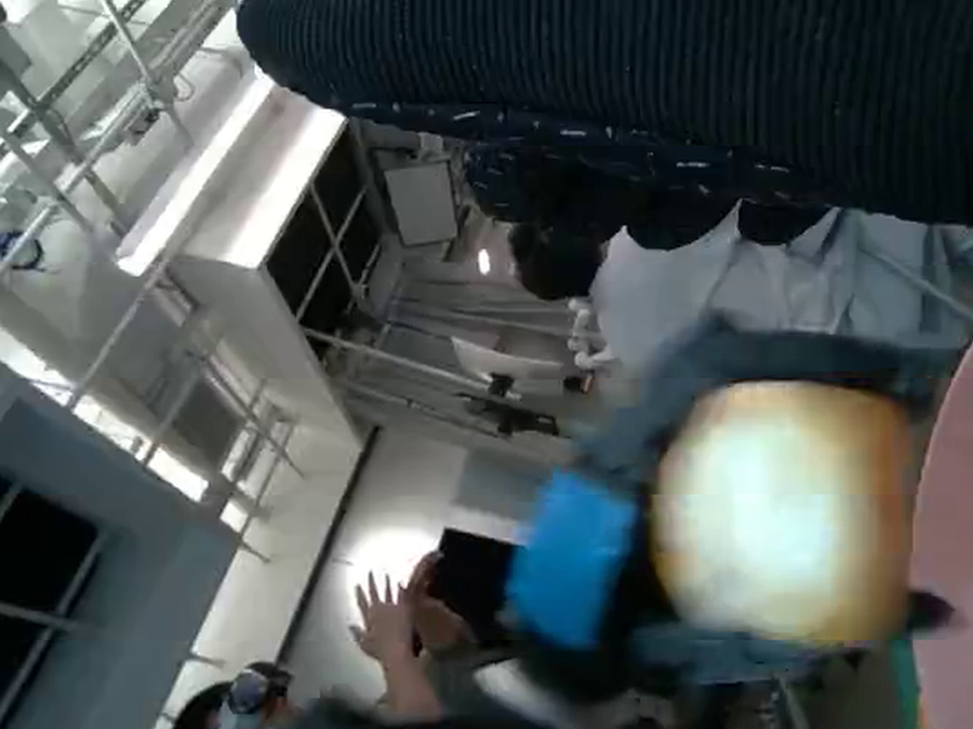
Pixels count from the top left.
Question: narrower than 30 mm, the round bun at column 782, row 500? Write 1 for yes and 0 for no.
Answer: 0

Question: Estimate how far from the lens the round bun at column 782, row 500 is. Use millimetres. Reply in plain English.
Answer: 138 mm or so.

